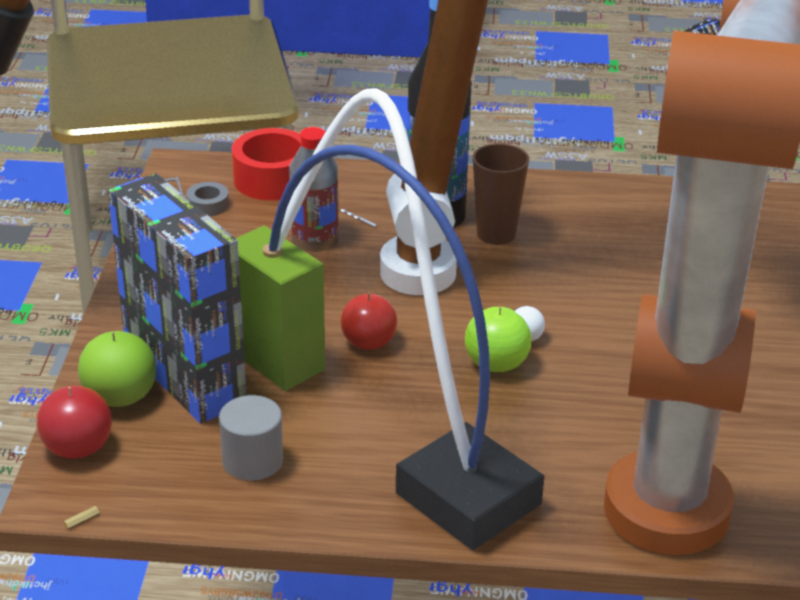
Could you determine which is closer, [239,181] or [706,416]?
[706,416]

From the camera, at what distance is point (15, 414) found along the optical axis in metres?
2.798

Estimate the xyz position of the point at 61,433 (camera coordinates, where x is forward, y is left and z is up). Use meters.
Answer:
(1.539, 0.334, -0.132)

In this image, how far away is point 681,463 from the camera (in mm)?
1445

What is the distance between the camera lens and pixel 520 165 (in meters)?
1.889

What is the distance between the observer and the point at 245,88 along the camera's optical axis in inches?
111.92

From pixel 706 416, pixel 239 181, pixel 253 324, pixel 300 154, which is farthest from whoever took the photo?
pixel 239 181

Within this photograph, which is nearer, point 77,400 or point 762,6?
point 762,6

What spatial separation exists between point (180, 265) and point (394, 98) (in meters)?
2.312

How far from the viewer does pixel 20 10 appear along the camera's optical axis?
1.572 m

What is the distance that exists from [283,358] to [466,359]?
0.694 ft

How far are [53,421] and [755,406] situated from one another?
0.733 metres

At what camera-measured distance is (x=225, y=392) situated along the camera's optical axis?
5.339 feet

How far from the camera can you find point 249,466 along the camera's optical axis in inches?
60.86

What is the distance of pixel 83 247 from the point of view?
9.355 feet

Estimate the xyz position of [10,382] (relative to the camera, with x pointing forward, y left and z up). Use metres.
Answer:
(2.872, 0.717, -0.152)

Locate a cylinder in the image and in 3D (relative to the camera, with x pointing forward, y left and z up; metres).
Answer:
(251,437), at (1.524, 0.145, -0.134)

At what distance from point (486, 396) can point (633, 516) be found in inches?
7.35
